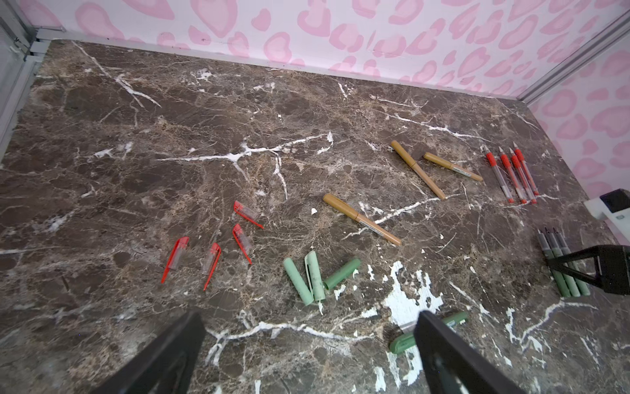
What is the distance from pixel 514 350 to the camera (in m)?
0.332

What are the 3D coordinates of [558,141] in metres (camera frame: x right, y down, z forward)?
(0.735, -0.150, 0.643)

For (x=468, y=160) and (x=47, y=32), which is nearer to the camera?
(x=47, y=32)

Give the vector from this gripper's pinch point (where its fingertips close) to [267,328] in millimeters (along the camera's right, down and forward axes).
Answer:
(-45, 93, 165)

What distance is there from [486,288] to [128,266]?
51.4 cm

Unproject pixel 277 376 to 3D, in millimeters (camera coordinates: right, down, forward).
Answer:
(-32, 185, 243)

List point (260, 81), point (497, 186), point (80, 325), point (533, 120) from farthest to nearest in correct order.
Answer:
1. point (533, 120)
2. point (497, 186)
3. point (260, 81)
4. point (80, 325)

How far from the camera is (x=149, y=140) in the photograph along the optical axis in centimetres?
31.1

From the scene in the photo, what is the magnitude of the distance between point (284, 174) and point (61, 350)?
293mm

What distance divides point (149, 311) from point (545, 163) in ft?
2.850

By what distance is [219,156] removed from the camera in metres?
0.330

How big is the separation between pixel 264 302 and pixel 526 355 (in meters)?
0.405

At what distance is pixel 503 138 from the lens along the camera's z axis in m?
0.557

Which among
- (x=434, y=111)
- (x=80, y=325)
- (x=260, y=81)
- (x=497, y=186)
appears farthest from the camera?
(x=434, y=111)

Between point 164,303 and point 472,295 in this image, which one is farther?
point 472,295

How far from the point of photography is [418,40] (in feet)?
1.595

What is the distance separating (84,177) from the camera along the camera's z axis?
270 millimetres

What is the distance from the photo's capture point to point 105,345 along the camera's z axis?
216 millimetres

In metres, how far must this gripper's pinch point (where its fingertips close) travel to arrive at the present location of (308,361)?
0.207

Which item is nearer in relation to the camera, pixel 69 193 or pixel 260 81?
pixel 69 193

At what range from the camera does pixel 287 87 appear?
42.7 cm

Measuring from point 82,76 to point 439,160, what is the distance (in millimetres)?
613

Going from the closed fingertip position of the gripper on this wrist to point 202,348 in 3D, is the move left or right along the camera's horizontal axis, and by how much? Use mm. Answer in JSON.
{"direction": "left", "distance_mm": 110}

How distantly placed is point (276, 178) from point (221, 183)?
0.261ft

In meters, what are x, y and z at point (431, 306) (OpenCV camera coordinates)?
(0.185, 0.151, 0.325)

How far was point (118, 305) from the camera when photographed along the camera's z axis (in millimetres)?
231

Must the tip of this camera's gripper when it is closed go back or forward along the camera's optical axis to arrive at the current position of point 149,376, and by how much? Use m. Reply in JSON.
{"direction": "back", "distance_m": 0.029}
